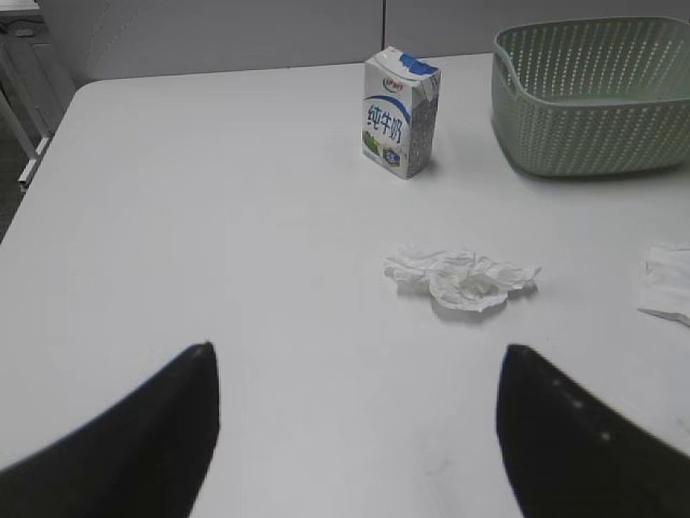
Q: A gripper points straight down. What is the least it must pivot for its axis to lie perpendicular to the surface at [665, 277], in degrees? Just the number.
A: 8
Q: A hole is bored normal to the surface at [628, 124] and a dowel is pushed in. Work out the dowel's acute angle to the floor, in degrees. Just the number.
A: 5
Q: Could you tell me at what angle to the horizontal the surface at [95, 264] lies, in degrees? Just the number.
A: 0
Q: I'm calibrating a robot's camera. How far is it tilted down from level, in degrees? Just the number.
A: 49
